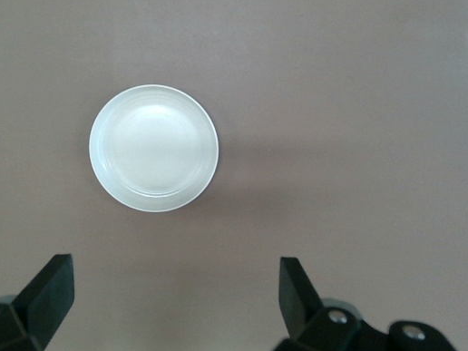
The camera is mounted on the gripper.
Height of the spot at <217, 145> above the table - 22mm
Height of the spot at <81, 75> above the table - 0mm
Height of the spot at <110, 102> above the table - 23mm
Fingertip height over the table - 397mm
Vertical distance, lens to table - 550mm
